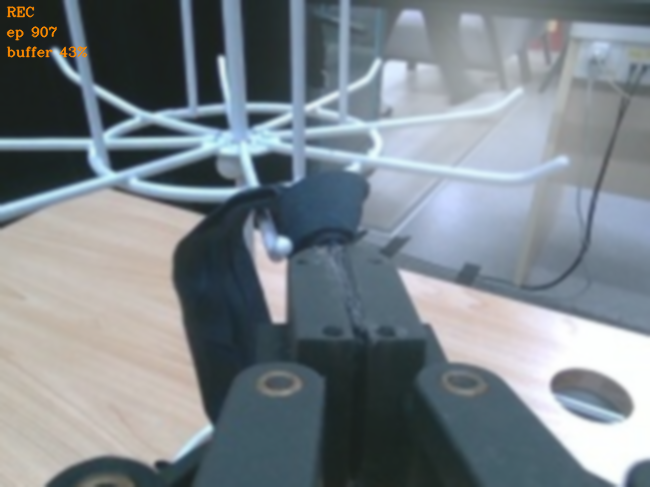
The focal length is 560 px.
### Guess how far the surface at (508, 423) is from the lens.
About 6.4cm.

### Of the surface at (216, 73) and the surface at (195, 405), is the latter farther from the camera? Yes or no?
No.

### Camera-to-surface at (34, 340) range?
About 40.7cm.

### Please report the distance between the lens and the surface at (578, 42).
The depth is 124.0cm.

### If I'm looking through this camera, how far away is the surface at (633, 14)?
Depth: 90.3cm.

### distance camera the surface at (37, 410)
I'd say 34.8cm.

